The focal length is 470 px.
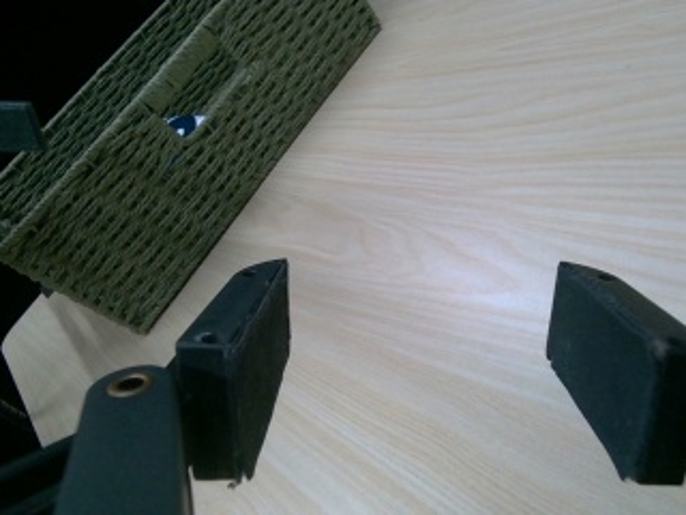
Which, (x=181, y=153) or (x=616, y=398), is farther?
(x=181, y=153)

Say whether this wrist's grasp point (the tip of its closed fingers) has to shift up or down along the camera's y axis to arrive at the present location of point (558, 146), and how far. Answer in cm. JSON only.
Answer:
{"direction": "up", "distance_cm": 6.8}

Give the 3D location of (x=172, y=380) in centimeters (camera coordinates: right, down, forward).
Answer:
(-2.4, 1.8, 6.8)

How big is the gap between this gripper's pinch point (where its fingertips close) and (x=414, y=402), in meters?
0.122

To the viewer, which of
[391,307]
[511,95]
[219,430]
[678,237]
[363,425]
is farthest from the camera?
[511,95]

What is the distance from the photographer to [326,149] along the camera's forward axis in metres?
0.400

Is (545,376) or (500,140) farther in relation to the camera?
(500,140)

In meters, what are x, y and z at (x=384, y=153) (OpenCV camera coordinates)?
(0.032, -0.077, 0.345)

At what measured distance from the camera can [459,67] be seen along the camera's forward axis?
35.3cm

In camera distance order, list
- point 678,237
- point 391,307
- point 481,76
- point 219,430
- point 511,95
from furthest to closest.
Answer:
1. point 481,76
2. point 511,95
3. point 391,307
4. point 678,237
5. point 219,430

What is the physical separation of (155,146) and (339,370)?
0.772 ft

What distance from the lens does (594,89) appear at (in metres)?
0.259

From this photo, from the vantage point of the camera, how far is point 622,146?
0.740 feet

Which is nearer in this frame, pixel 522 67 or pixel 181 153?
pixel 522 67

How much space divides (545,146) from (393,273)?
112mm

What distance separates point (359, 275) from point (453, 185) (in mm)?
80

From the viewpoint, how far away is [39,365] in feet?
1.598

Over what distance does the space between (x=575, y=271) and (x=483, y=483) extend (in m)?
0.125

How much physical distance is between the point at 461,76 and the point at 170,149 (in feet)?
0.765

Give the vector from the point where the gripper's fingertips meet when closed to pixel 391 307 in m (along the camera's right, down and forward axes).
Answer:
(0.011, 0.021, 0.145)

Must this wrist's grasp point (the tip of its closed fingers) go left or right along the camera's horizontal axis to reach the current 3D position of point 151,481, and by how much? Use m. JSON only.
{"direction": "left", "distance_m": 0.036}

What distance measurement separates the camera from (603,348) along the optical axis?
0.250 feet

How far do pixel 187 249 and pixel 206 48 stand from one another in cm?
16.4

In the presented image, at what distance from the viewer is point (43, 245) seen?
13.29 inches

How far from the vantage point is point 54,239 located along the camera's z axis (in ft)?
1.116

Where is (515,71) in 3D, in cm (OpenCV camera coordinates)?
(11.8, -12.7, 31.0)

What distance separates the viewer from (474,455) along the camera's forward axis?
186 mm
